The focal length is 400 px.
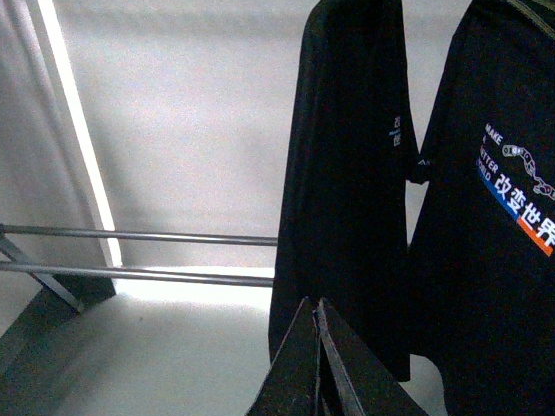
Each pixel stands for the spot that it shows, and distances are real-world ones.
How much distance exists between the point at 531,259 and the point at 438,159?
0.853ft

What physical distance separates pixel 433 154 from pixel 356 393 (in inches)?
28.32

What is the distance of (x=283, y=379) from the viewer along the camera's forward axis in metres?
0.07

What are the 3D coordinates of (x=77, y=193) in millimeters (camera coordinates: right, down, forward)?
(-870, -63, 1715)

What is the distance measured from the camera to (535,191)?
0.50 meters

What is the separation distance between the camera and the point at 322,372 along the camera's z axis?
83 millimetres

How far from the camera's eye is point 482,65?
600 millimetres

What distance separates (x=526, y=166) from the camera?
51.1 centimetres

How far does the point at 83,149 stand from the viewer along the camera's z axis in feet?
5.35

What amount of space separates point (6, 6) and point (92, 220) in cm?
86.5

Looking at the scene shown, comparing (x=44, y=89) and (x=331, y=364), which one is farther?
(x=44, y=89)

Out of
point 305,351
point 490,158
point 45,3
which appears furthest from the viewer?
point 45,3

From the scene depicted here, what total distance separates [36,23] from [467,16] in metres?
1.35

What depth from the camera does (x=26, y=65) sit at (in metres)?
1.43

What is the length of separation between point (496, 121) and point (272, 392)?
61.1 centimetres

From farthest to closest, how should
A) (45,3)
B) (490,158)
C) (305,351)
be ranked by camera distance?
1. (45,3)
2. (490,158)
3. (305,351)

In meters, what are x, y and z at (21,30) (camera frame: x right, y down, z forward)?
(-0.883, -0.612, 1.365)

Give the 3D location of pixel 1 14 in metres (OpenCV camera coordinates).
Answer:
(-0.936, -0.656, 1.344)

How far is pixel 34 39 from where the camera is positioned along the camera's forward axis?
1.38 metres

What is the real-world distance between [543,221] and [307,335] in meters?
0.51

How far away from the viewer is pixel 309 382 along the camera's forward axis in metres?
0.07

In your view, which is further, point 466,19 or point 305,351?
point 466,19

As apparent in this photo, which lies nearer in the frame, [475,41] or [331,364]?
[331,364]
